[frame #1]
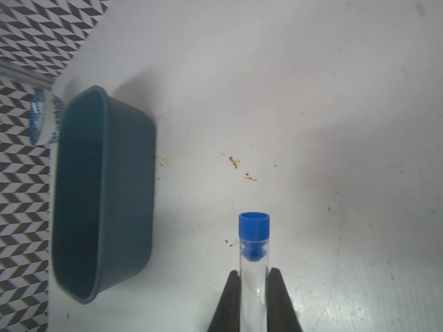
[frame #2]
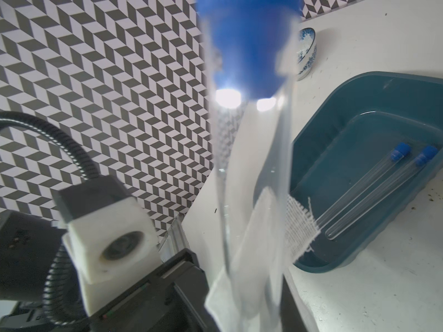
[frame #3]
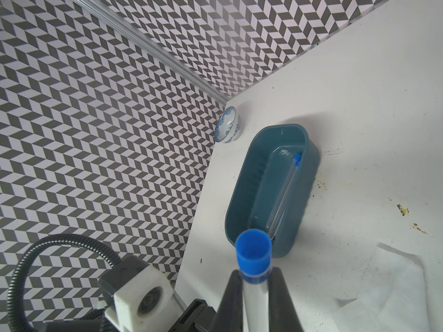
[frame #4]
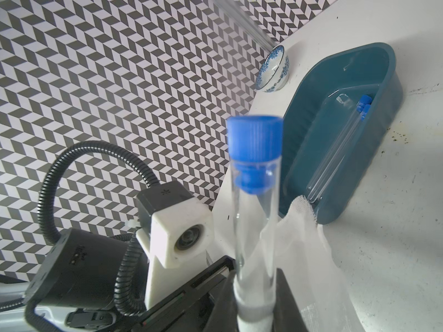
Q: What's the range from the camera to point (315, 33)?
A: 465 mm
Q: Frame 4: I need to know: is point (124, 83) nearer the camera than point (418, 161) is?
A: no
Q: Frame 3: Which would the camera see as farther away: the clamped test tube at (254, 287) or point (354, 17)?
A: point (354, 17)
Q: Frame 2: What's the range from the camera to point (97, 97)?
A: 470 mm
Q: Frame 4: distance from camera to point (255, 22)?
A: 642 mm
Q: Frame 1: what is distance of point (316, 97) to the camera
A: 148 mm
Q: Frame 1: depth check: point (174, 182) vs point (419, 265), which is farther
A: point (174, 182)
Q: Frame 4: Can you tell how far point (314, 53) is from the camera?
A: 439 mm
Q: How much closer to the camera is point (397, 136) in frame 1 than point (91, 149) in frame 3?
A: 474 mm
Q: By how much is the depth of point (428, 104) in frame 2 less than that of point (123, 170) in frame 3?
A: 434 mm
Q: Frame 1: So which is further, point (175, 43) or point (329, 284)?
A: point (175, 43)
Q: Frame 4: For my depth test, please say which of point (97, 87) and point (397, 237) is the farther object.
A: point (97, 87)
